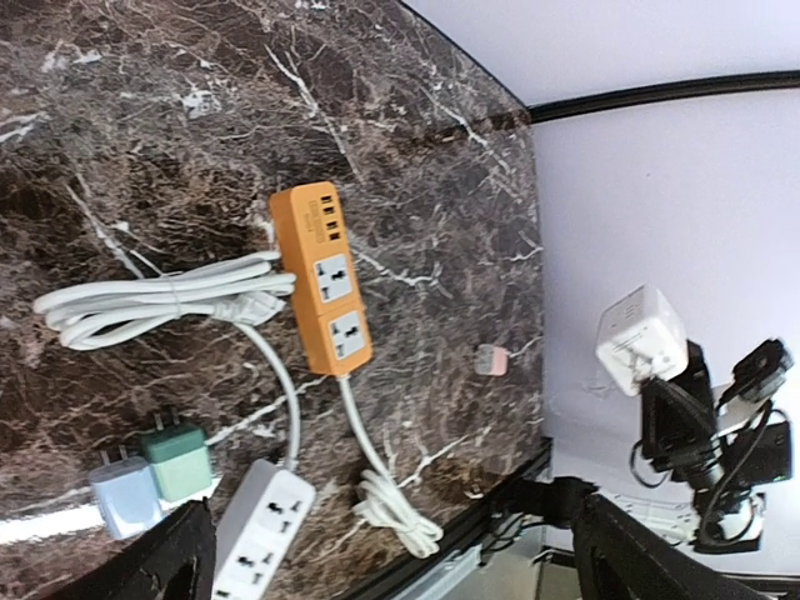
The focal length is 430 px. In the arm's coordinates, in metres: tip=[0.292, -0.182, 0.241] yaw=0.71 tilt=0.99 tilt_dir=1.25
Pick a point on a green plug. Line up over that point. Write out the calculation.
Green plug: pixel (176, 453)
Spot straight below the gripper: (116, 396)
Offset right in the image: about 0.030 m
Offset up in the image: about -0.037 m
Image right, in the arm's axes = (cos(yaw), sin(yaw)) = (cos(0.71), sin(0.71)) = (0.758, 0.652)
Image up, in the arm's axes = (-sin(yaw), cos(yaw)) = (-0.652, 0.758)
Move = offset right * image right + offset up * image up = 0.030 * (0.758, 0.652) + (-0.037) * (-0.652, 0.758) = (0.047, -0.008) m
Target = tip + move = (0.292, -0.182) + (0.047, -0.008) = (0.339, -0.190) m
Distance to move = sqrt(0.047^2 + (-0.008)^2) = 0.048 m
Lined up before the move (within 0.02 m)? 0.048 >= 0.02, so no
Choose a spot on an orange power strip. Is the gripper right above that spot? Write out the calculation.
Orange power strip: pixel (306, 211)
Spot straight below the gripper: (116, 396)
Offset right in the image: about 0.139 m
Offset up in the image: about 0.131 m
Image right, in the arm's axes = (cos(yaw), sin(yaw)) = (cos(0.71), sin(0.71)) = (0.758, 0.652)
Image up, in the arm's axes = (-sin(yaw), cos(yaw)) = (-0.652, 0.758)
Move = offset right * image right + offset up * image up = 0.139 * (0.758, 0.652) + 0.131 * (-0.652, 0.758) = (0.020, 0.190) m
Target = tip + move = (0.292, -0.182) + (0.020, 0.190) = (0.312, 0.008) m
Distance to move = sqrt(0.020^2 + 0.190^2) = 0.191 m
Lined up (within 0.02 m)? 0.191 >= 0.02, so no
